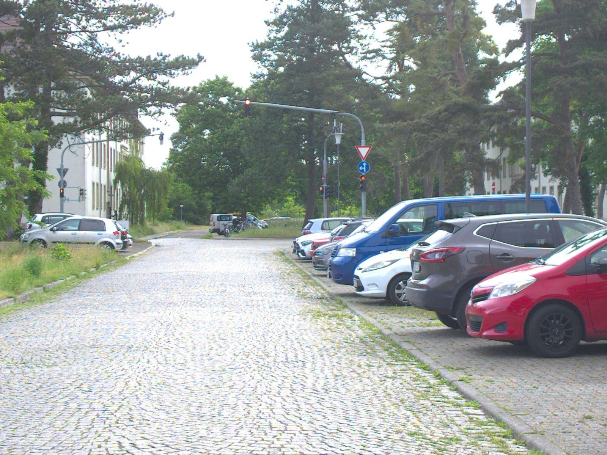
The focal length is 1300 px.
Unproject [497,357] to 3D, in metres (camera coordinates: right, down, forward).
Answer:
(2.18, 1.45, 14.61)

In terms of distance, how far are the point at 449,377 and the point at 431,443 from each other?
4084 mm

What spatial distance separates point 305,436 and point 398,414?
1461mm

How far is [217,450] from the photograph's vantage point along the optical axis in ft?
27.2

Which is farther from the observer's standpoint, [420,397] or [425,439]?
[420,397]

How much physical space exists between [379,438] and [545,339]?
5.42 m

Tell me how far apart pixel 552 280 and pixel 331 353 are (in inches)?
101

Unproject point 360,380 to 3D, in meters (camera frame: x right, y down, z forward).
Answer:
(0.53, 1.43, 12.26)

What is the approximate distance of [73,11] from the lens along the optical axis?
64.6 meters

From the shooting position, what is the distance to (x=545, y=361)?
14.0 meters

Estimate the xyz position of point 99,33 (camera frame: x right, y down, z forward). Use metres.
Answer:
(-11.28, -10.67, 71.87)

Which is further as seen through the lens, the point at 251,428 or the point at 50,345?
the point at 50,345

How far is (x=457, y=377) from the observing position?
12632 millimetres

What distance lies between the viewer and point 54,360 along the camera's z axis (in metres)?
13.8

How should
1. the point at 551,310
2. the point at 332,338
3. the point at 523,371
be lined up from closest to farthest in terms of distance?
the point at 523,371 → the point at 551,310 → the point at 332,338

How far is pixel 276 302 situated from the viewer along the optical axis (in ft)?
76.1

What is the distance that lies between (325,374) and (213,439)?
3.84 metres

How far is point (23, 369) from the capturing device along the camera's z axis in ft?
43.1

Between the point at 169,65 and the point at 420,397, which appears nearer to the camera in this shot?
the point at 420,397

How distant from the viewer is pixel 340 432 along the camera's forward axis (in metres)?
9.10

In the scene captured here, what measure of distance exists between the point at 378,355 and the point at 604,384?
3.41 meters

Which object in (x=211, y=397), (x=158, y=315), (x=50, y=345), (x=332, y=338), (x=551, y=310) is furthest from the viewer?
(x=158, y=315)

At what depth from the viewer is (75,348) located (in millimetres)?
14659
